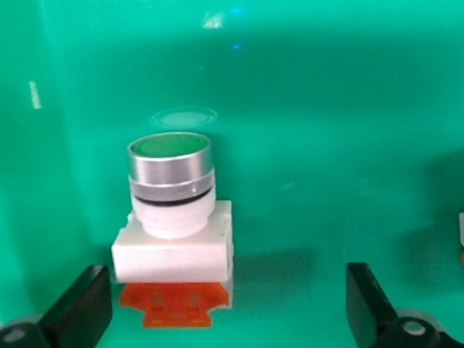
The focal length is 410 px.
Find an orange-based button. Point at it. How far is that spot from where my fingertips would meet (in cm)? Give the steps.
Where the fingertips would meet: pixel (230, 291), depth: about 16.4 cm
Orange-based button: pixel (171, 217), depth: about 13.1 cm
Ahead = object depth - fingertip depth = 13.1 - 16.4 = -3.3 cm
Right of the fingertips: about -1.7 cm
Down from the fingertips: about -3.6 cm
Straight-line distance = sqrt(ahead^2 + right^2 + down^2) = sqrt((-3.3)^2 + (-1.7)^2 + (-3.6)^2) = 5.2 cm
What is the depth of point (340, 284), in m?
0.170
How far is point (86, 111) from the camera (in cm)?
14.3
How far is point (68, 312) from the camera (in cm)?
11.8
